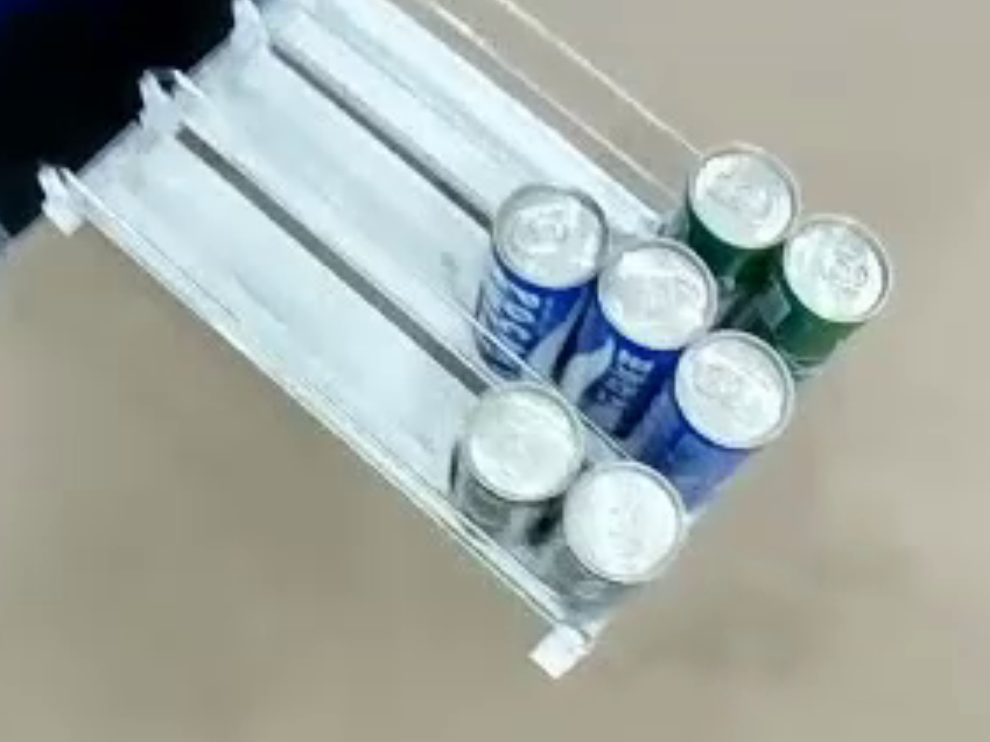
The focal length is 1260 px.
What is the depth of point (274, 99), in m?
0.699
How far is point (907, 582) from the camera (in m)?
0.640
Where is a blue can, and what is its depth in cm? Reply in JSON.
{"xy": [659, 295], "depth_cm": 52.6}
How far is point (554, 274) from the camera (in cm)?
53.0
